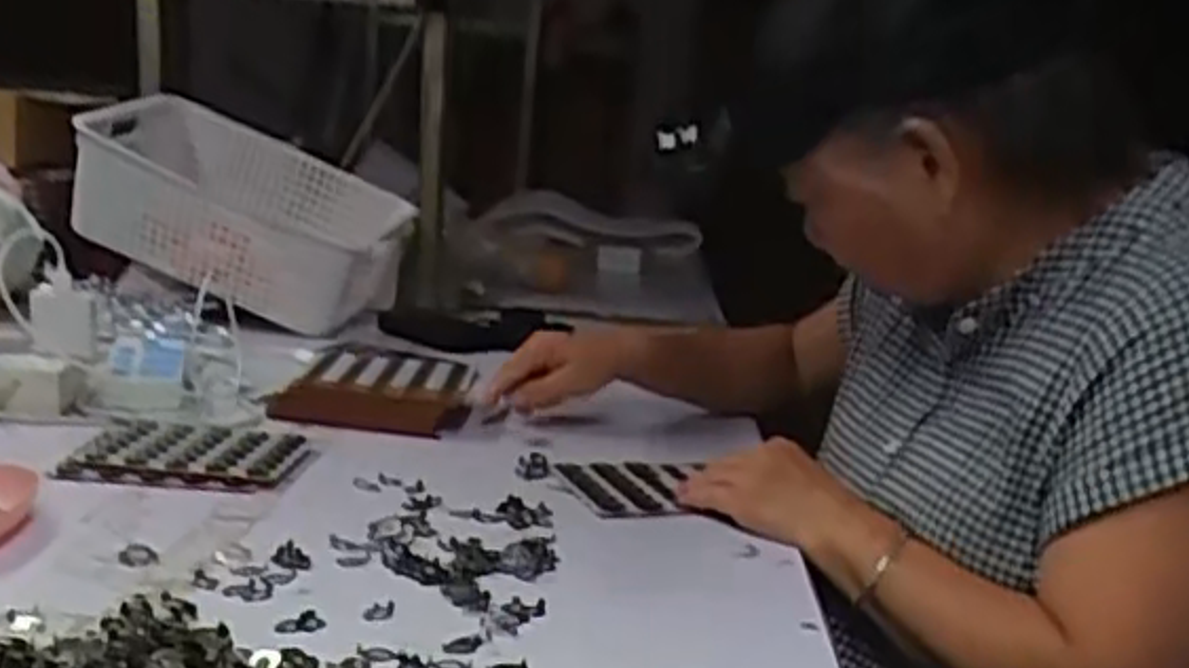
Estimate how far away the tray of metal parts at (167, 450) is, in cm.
92.5
